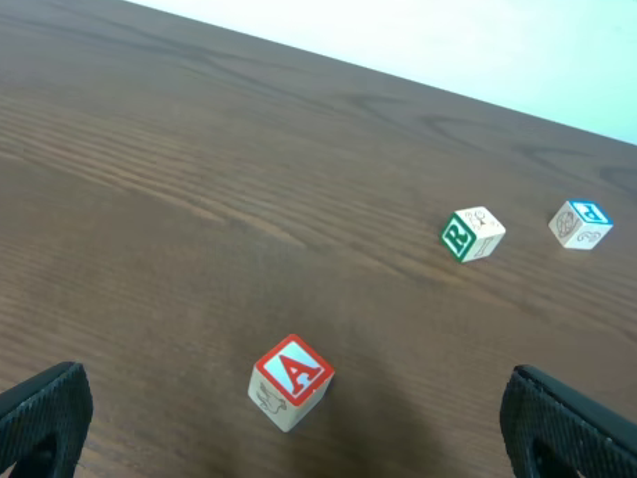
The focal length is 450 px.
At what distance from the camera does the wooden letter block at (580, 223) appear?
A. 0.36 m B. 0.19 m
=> A
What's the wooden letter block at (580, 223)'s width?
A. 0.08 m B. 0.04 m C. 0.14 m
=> B
